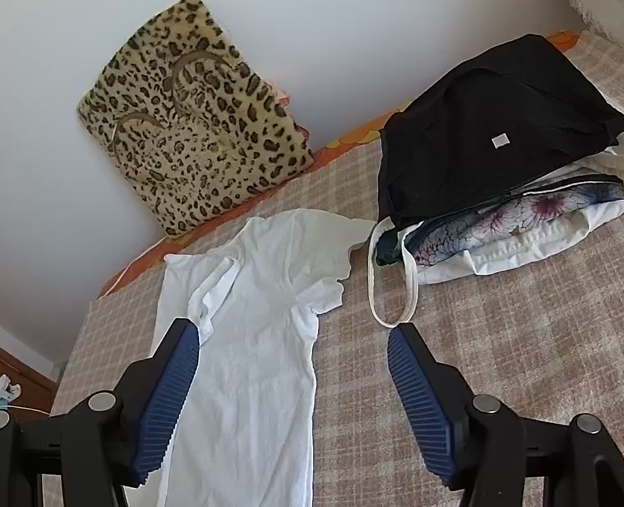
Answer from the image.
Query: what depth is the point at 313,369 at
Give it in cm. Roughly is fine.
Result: I'd estimate 33 centimeters.
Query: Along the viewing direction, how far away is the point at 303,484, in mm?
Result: That's 263 millimeters.
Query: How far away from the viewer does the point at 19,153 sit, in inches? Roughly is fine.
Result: Somewhere near 28 inches.
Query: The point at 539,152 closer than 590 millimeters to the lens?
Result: Yes
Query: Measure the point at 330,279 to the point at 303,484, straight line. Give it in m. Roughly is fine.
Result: 0.20 meters
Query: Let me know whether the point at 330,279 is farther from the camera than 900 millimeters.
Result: No
